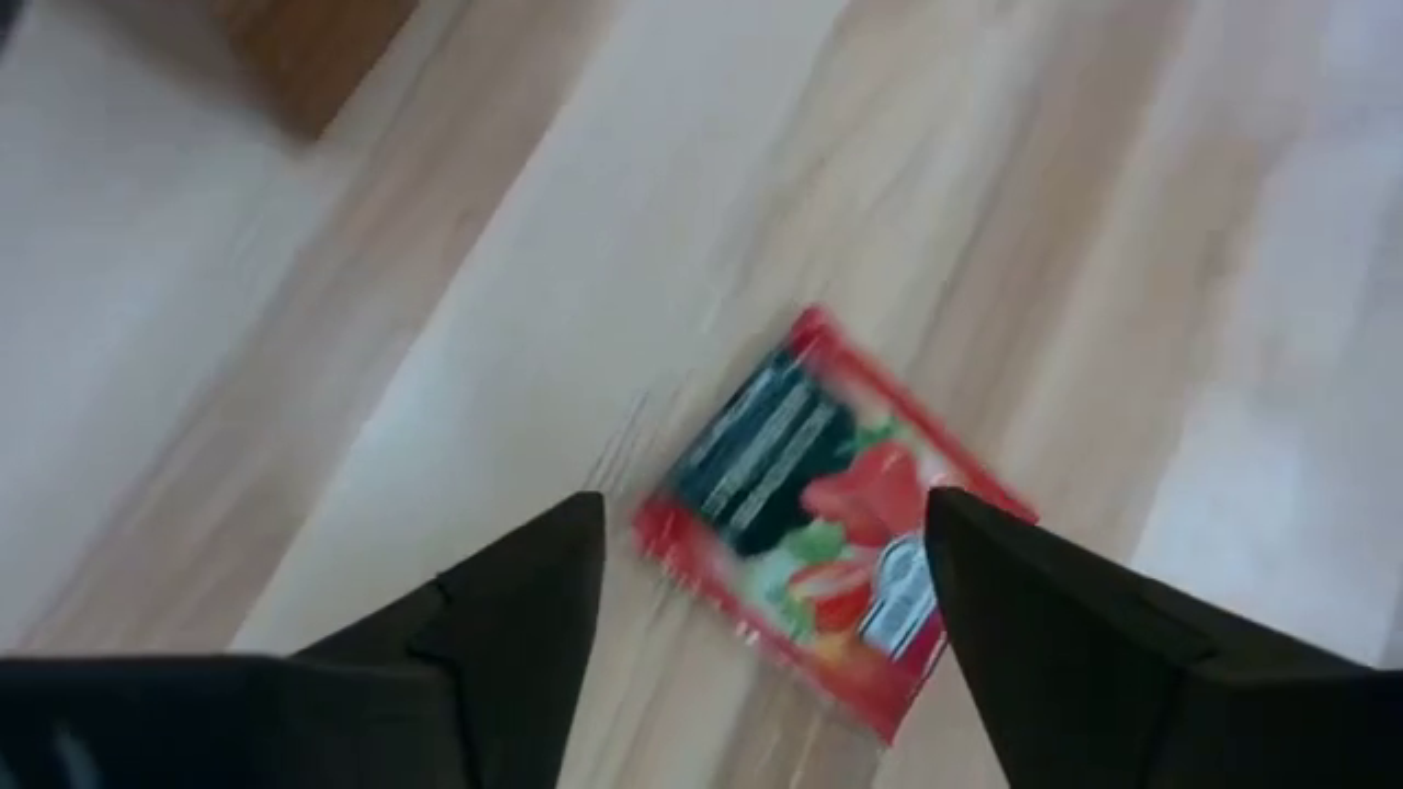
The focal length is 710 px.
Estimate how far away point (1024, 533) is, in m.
0.087
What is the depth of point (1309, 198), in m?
0.206
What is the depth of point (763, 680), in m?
0.154
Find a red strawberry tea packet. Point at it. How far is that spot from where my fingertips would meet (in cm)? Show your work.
Where the fingertips would meet: at (771, 526), depth ~ 11.0 cm
Red strawberry tea packet: at (781, 518), depth ~ 15.4 cm
Ahead = object depth - fingertip depth = 15.4 - 11.0 = 4.4 cm
Right of the fingertips ~ 0.6 cm
Down from the fingertips ~ 0.6 cm
Distance = sqrt(ahead**2 + right**2 + down**2) = sqrt(4.4**2 + 0.6**2 + 0.6**2) = 4.5 cm
